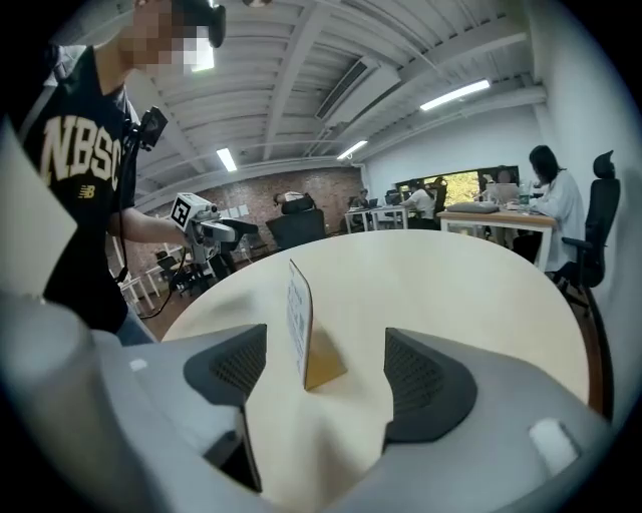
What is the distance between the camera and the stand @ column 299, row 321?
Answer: 14.8 cm
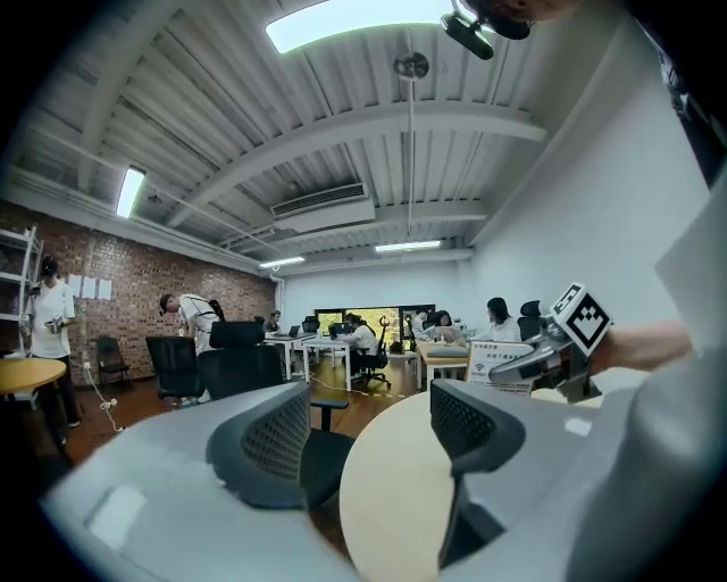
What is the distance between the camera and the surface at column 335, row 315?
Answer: 461.3 cm
